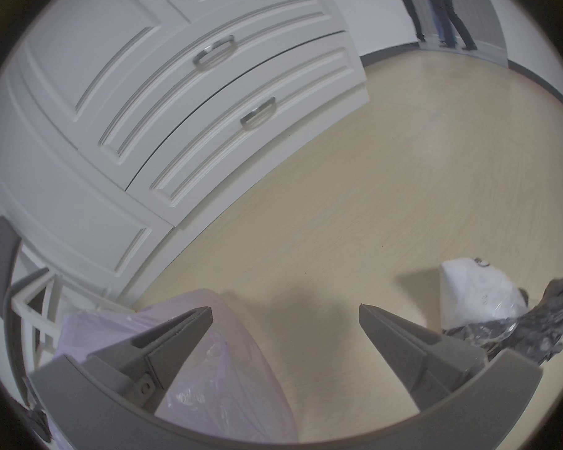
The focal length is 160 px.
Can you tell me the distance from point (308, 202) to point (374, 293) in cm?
21.1

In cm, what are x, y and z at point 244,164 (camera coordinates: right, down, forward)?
(-10.4, -17.2, 43.2)

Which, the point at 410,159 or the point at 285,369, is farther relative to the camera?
the point at 410,159

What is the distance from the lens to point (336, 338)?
17.1cm

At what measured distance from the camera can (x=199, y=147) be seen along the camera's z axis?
349mm

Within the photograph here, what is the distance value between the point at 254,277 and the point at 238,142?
0.333m

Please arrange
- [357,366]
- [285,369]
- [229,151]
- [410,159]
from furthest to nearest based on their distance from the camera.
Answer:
[229,151], [410,159], [285,369], [357,366]

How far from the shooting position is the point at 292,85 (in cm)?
34.1

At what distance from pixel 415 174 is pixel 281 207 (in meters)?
0.281

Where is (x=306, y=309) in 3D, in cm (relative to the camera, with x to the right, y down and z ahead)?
(3.7, 12.1, 21.3)

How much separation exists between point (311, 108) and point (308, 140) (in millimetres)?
99

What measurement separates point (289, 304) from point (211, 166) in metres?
0.376

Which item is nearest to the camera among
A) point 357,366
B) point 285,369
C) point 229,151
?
point 357,366

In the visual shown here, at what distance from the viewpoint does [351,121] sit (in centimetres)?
42.7

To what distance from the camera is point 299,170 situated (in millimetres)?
411

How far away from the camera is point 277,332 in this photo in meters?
0.213

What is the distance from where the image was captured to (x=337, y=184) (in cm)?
31.6

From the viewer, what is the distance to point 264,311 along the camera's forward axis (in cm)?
24.4

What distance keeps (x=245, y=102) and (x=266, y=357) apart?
51.9 centimetres

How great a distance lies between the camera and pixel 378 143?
0.320 m

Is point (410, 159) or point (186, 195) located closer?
point (410, 159)

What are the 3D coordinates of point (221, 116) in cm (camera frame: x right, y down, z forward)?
(-14.4, -26.2, 32.8)

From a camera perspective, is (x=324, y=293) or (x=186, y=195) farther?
(x=186, y=195)
